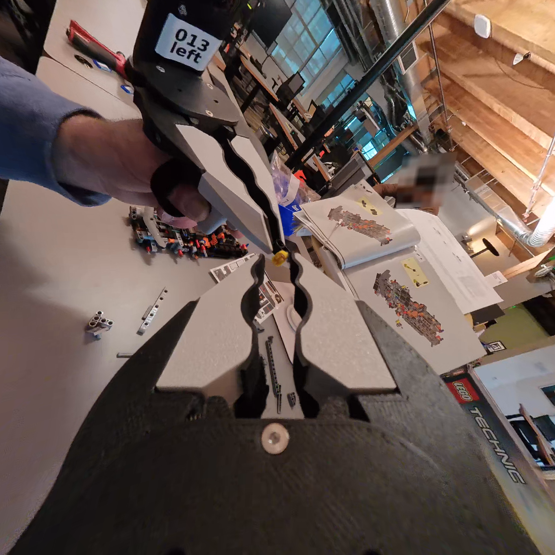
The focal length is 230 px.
[request] depth of point (554, 158)
[reply] about 154.7 inches
[request] Which one is more in the foreground, point (33, 23) or the part-built model located at (186, 237)?
[reply] the part-built model located at (186, 237)
[request] how far away is the grey table located at (60, 270) from the camera in this shot
[reply] about 11.5 inches
[request] Let me know the depth of point (122, 262).
[reply] about 14.0 inches
[request] If I'm looking through this camera, how far away is point (465, 377)?
[reply] about 17.7 inches
[request] From the camera's point of view, which is nearer: point (76, 196) or point (412, 368)?
[reply] point (412, 368)
